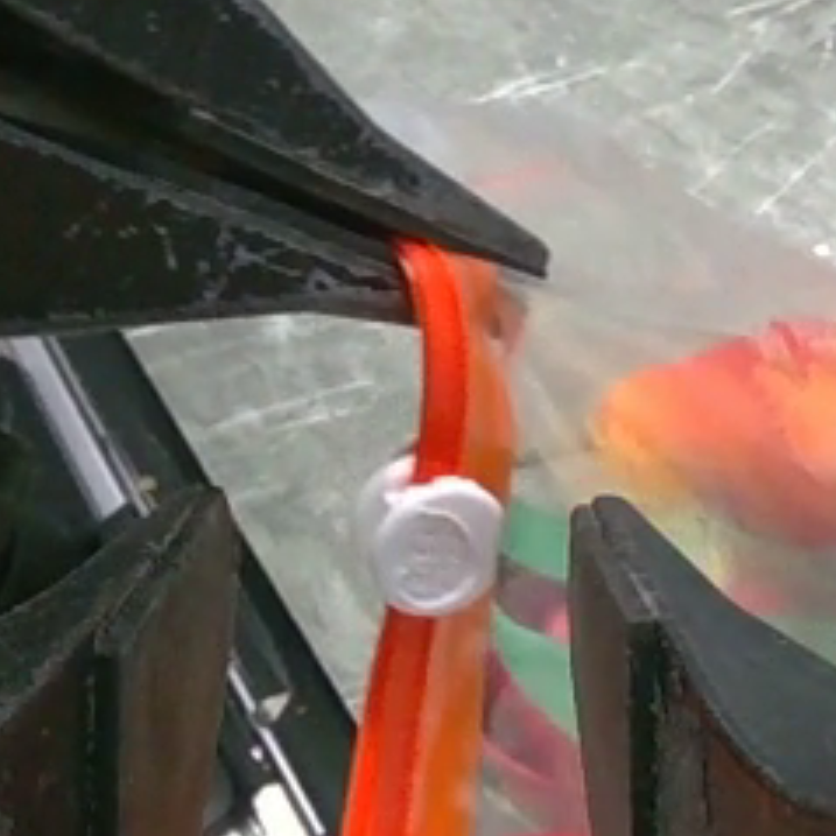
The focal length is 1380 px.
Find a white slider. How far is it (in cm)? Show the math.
Pixel: (431, 543)
Endpoints: (374, 538), (499, 551)
Apparent size = √((499 - 374)² + (551 - 538)²) = 126 px
Real size ≈ 1.4 cm
Distance = focal length × real size / apparent size = 1380 × 1.4 / 126 = 15.3 cm
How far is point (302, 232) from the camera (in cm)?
13.5
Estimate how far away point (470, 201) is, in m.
0.155
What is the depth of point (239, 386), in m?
0.491
